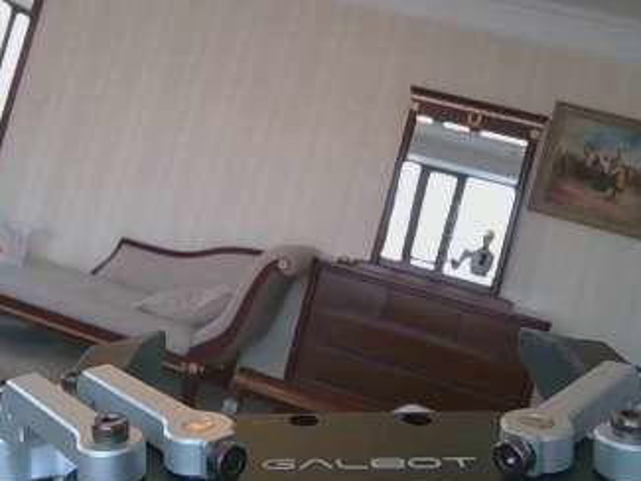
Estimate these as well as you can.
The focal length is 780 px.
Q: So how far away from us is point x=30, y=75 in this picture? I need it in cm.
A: 437.6 cm
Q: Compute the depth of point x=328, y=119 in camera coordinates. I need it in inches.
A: 164.3 in
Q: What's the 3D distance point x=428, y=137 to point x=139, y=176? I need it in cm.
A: 160.8 cm
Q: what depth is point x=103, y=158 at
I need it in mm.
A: 4329 mm
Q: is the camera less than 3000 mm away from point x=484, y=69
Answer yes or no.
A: no
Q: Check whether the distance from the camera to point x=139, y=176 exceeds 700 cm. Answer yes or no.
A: no
